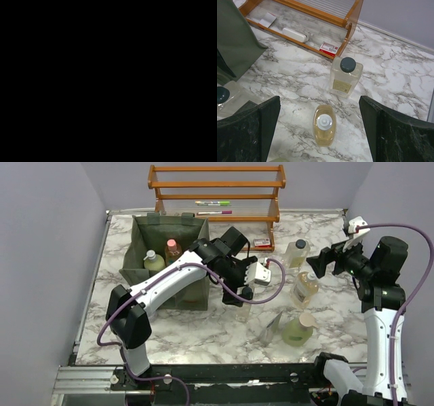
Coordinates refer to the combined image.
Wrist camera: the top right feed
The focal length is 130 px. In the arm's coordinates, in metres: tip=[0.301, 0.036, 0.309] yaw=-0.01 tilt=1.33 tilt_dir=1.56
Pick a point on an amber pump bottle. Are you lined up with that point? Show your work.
Amber pump bottle: at (324, 125)
Where the gripper would land if lowered vertically: (321, 117)
Gap right in the image ≈ 0.005 m
Gap up in the image ≈ -0.015 m
Image right, in the arm's axes = (cos(yaw), sin(yaw)) = (cos(-0.01), sin(-0.01)) = (1.000, -0.010)
Image up, in the arm's axes = (-sin(yaw), cos(yaw)) = (0.010, 1.000)
Move = gap right × image right + gap up × image up = 0.005 × (1.000, -0.010) + (-0.015) × (0.010, 1.000) = (0.005, -0.015) m
Goal = tip + move = (0.301, 0.036) + (0.005, -0.015) = (0.306, 0.021) m
Distance to move = √(0.005² + (-0.015)²) = 0.016 m
Lined up (within 0.02 m)? 0.016 < 0.02, so yes
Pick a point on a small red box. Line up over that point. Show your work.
Small red box: at (328, 48)
Where the gripper would land if lowered vertically: (321, 117)
Gap right in the image ≈ 0.023 m
Gap up in the image ≈ 0.288 m
Image right, in the arm's axes = (cos(yaw), sin(yaw)) = (cos(-0.01), sin(-0.01)) = (1.000, -0.010)
Image up, in the arm's axes = (-sin(yaw), cos(yaw)) = (0.010, 1.000)
Move = gap right × image right + gap up × image up = 0.023 × (1.000, -0.010) + 0.288 × (0.010, 1.000) = (0.026, 0.288) m
Goal = tip + move = (0.301, 0.036) + (0.026, 0.288) = (0.327, 0.324) m
Distance to move = √(0.026² + 0.288²) = 0.289 m
Lined up to begin with (within 0.02 m)? 0.289 ≥ 0.02, so no
